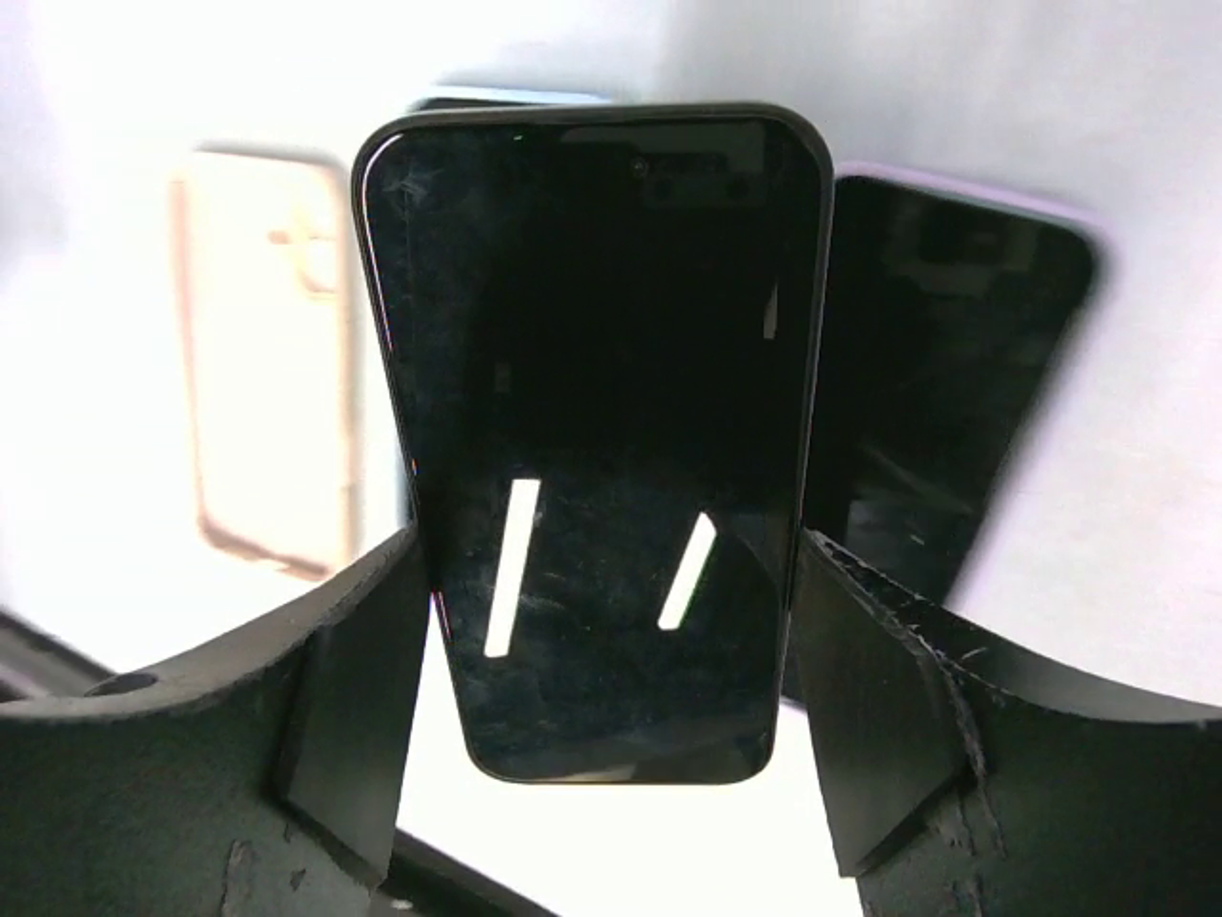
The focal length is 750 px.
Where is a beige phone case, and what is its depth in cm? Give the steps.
Position in the image: (260, 220)
Opposite edges: (257, 156), (281, 566)
Apparent size = √((281 − 257)² + (566 − 156)²) = 411 px
Physical size ≈ 15.5 cm
Depth = focal length × physical size ÷ apparent size = 750 × 15.5 ÷ 411 = 28.3 cm
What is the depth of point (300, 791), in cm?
8.6
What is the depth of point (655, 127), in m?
0.11
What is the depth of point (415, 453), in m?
0.13
